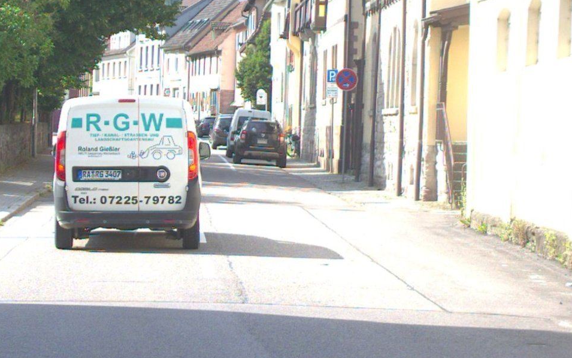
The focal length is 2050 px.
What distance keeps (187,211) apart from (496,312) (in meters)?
6.68

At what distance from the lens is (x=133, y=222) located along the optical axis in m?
23.7

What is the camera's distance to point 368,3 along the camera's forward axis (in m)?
63.8

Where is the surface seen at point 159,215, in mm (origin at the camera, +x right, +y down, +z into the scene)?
(-1461, 419, 23644)

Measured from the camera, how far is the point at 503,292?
783 inches

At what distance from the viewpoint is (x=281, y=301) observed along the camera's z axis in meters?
17.8

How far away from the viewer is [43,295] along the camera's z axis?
58.1ft

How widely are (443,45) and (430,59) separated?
9.85 feet

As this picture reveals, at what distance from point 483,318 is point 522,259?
24.0 feet

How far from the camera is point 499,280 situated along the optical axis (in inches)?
848

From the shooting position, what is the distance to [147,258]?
75.1 ft

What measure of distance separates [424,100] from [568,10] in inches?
807

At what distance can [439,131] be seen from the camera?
43.3 meters

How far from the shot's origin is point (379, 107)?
55.9 m

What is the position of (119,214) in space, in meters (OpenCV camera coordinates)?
(-1.92, 0.41, 23.63)

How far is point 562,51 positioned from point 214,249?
16.5ft

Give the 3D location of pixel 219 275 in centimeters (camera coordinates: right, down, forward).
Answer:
(-66, 96, 2054)
